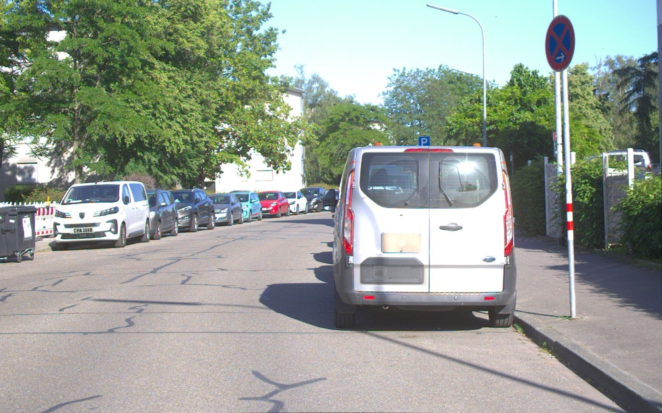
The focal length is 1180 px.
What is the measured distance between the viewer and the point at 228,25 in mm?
73024

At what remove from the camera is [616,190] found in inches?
892

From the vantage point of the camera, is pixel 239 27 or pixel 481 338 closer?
pixel 481 338

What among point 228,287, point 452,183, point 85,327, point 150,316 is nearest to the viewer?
point 452,183

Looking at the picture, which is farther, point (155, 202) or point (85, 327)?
point (155, 202)

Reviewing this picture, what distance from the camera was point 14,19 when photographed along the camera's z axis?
57.0 metres

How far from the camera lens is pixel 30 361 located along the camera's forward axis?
1051 cm

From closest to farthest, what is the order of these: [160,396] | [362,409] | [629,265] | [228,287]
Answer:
[362,409] < [160,396] < [228,287] < [629,265]

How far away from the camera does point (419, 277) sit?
1217 cm

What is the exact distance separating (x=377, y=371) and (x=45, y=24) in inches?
2035

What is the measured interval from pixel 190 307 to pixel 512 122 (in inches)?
1441

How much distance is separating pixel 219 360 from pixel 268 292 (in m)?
6.64

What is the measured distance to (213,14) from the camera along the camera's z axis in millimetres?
75114

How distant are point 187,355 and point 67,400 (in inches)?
94.6

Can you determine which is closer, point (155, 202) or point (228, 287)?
point (228, 287)

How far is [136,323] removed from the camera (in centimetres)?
1358

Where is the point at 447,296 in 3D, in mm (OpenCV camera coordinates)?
(1214, 962, 12082)

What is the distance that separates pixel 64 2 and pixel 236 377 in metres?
53.4

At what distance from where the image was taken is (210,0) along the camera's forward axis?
244 ft

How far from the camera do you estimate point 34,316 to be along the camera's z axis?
47.1 ft

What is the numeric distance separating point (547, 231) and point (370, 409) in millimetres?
22596

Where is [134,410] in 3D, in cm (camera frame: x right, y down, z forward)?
(-135, 144, 821)

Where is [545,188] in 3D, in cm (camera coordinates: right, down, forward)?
(555, -34, 3018)
